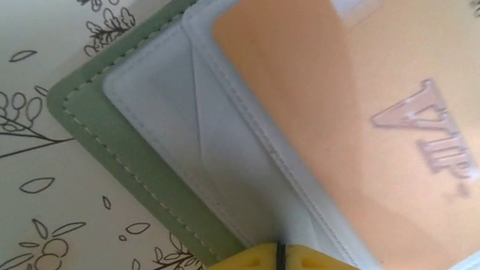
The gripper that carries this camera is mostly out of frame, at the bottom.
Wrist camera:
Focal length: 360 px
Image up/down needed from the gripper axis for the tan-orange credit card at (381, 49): up
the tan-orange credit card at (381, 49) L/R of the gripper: right
